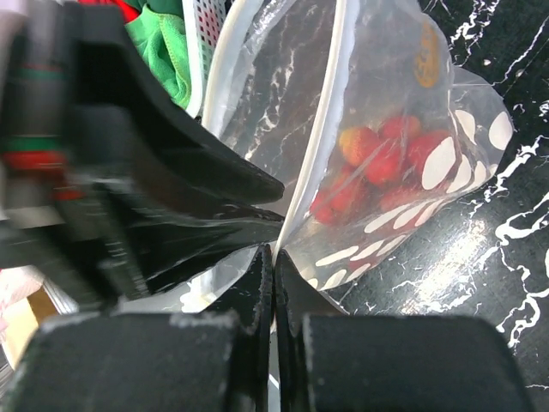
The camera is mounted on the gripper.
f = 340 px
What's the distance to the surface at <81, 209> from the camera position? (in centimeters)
Approximately 8.5 centimeters.

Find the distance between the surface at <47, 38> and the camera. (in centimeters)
Approximately 8.3 centimeters.

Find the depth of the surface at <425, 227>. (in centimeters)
Approximately 33.5 centimeters.

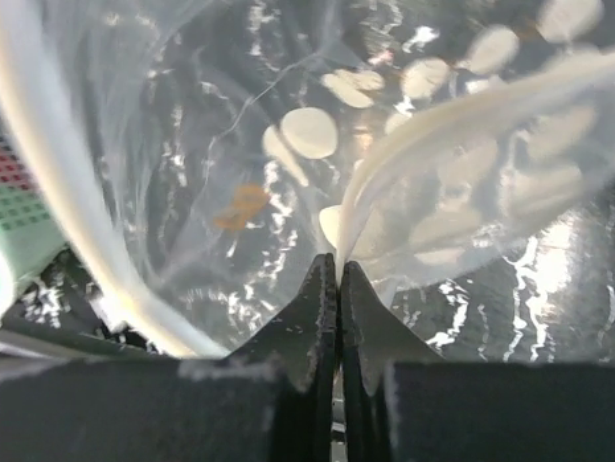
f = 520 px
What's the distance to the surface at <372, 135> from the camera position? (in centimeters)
Approximately 34.1 centimeters.

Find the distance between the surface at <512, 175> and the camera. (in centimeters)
Approximately 30.9 centimeters.

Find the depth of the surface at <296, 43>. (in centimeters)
Approximately 34.2 centimeters.

